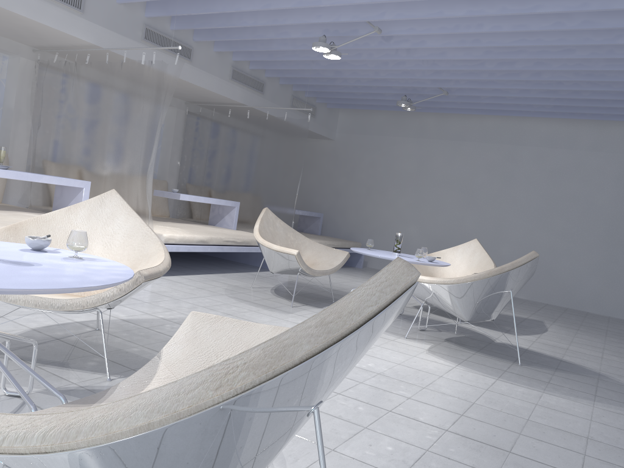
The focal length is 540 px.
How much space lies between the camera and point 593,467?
207cm

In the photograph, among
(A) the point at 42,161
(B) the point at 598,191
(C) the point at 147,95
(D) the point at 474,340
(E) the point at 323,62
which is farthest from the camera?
(B) the point at 598,191

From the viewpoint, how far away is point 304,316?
407 centimetres

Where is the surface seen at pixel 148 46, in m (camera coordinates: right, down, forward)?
(-1.66, -1.91, 5.50)

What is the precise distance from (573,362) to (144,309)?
3034 mm

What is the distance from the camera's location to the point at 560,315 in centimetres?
641

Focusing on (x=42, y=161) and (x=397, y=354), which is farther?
(x=42, y=161)

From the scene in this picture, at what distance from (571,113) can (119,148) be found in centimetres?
554

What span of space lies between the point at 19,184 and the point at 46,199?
1.56ft

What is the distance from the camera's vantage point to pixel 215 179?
23.4 ft

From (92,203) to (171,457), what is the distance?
7.48ft

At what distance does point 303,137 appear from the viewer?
648 centimetres

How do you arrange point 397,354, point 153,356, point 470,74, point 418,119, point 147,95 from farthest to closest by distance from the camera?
1. point 418,119
2. point 470,74
3. point 147,95
4. point 397,354
5. point 153,356

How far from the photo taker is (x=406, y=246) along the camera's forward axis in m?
8.46

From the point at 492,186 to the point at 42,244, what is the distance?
7.02 meters

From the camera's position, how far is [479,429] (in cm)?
228

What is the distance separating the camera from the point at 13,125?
5444 millimetres

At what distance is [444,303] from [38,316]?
8.20 ft

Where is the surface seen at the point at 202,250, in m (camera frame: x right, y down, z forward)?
(-1.04, 0.16, 5.14)

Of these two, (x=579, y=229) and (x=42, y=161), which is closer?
(x=42, y=161)

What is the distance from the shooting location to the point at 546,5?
387 cm

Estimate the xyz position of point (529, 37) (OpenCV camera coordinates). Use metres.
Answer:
(1.84, -1.67, 4.58)

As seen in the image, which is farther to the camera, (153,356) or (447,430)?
(153,356)
